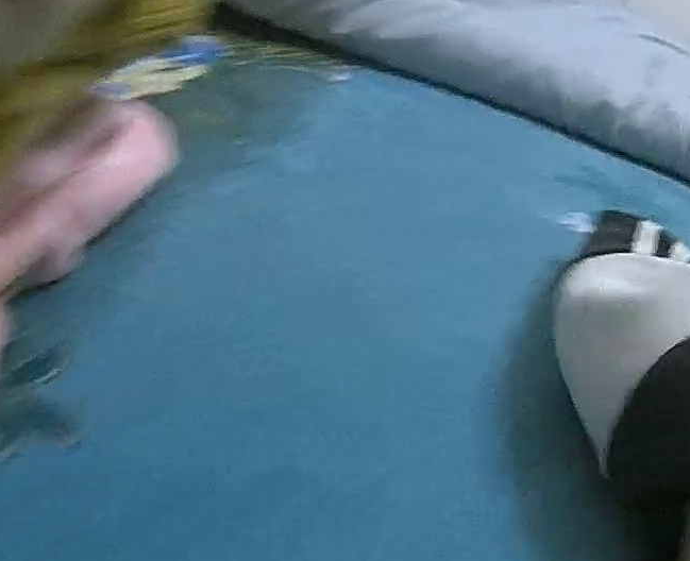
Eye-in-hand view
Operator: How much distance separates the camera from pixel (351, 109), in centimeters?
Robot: 44.4 cm.
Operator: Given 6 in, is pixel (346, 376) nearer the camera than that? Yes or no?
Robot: No.
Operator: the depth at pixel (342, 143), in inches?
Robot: 15.5 in.
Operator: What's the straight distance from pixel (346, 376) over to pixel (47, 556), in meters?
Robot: 0.119 m.
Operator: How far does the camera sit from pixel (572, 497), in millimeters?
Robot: 203 mm.
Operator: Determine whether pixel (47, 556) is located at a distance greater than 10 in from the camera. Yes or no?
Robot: No.
